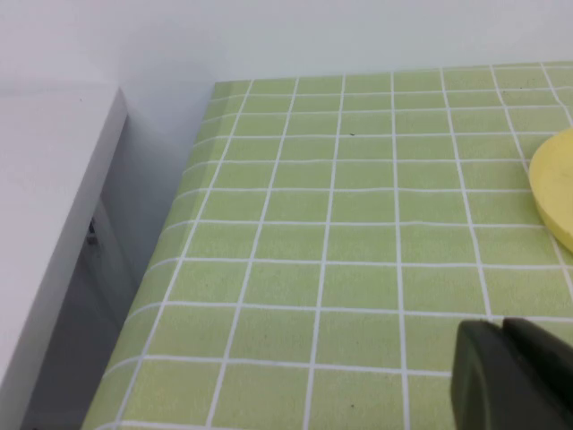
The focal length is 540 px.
> How far does the table at (295, 268) lie from the point of view of this shot?
Options: 60 cm | 157 cm | 97 cm | 37 cm
37 cm
> Pixel (87, 310) is how far from the table at (295, 268)?
Options: 44 cm | 71 cm
44 cm
> From where the camera is, is pixel (490, 342) the more distant one compared to pixel (252, 287)?
Options: Yes | No
No
> Find which of pixel (374, 93) and pixel (87, 310) lies farther from the camera.
Options: pixel (374, 93) | pixel (87, 310)
pixel (87, 310)
> Estimate the real-world distance between pixel (252, 287) and pixel (490, 342).
Options: 88 cm | 15 cm | 27 cm | 49 cm
27 cm
> Work out how far pixel (529, 30) is from the camera's viewpoint.
Options: 31 cm | 92 cm | 54 cm
54 cm
> How far apart are pixel (539, 399) and pixel (486, 341) in real space, point to point? A rough figure will do.
2 cm
